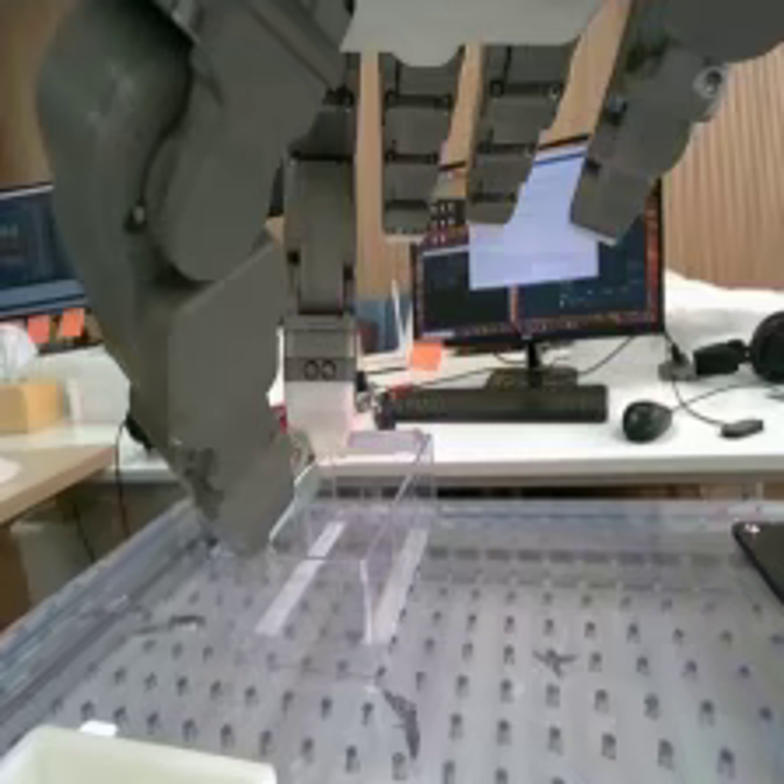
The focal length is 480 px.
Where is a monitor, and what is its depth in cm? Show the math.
Location: (537, 274)
Edge pixels: (421, 248), (659, 238)
Apparent size = √((659 − 421)² + (248 − 238)²) = 238 px
Physical size ≈ 50.5 cm
Distance from the camera = focal length × physical size / apparent size = 480 × 50.5 / 238 = 101.8 cm
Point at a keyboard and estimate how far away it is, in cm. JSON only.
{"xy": [554, 404], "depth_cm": 89.3}
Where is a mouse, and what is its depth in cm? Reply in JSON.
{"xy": [642, 421], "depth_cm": 73.4}
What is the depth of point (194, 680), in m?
0.298
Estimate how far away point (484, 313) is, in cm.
109.7
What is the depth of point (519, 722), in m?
0.244
